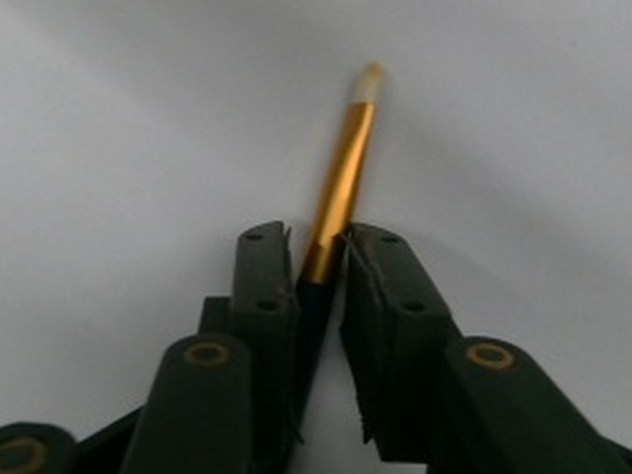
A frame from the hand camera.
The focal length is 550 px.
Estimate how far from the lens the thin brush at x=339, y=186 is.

11.0 cm or so.

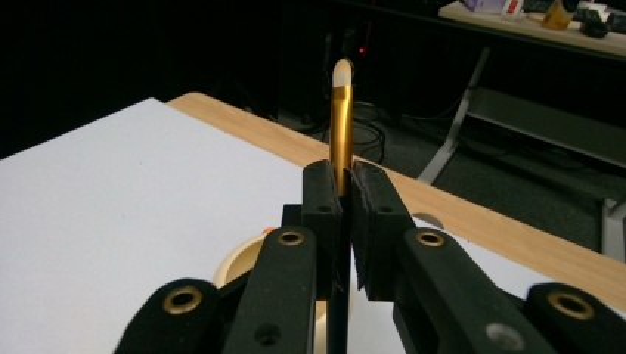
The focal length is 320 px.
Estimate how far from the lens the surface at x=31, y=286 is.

32.0 cm or so.

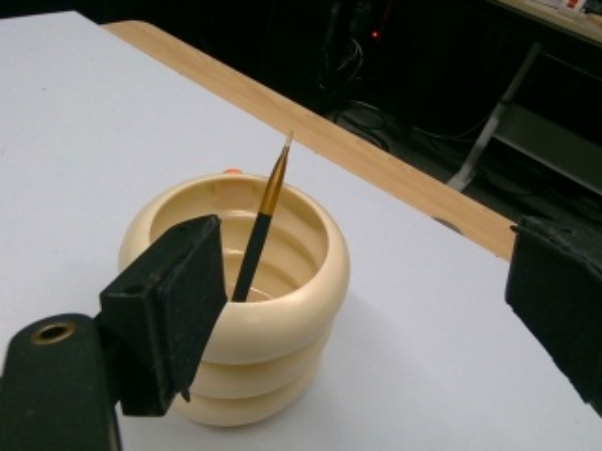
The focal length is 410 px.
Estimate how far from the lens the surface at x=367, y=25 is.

181.0 cm or so.

